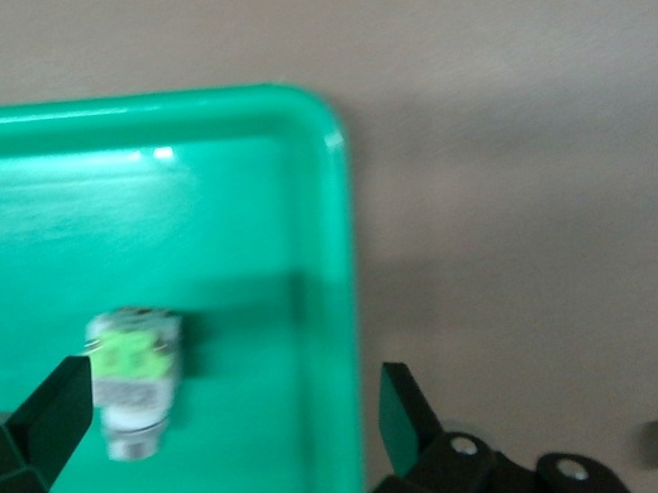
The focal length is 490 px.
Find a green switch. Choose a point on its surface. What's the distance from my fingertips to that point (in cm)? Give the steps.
Where the fingertips would meet: pixel (236, 390), depth ≈ 16.4 cm
Green switch: pixel (138, 381), depth ≈ 20.6 cm
Forward = object depth - fingertip depth = 20.6 - 16.4 = 4.2 cm
Right of the fingertips ≈ -4.4 cm
Down from the fingertips ≈ 1.2 cm
Straight-line distance = √(forward² + right² + down²) = √(4.2² + (-4.4)² + 1.2²) = 6.2 cm
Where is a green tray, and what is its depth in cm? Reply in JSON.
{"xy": [9, 213], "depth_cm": 22.6}
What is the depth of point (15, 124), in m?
0.20
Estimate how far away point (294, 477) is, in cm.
24.6
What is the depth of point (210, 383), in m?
0.24
